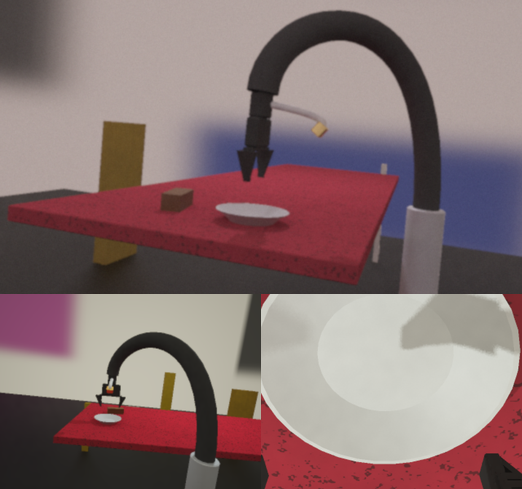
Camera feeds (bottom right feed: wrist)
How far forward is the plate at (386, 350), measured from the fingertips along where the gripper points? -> 7.8 cm.
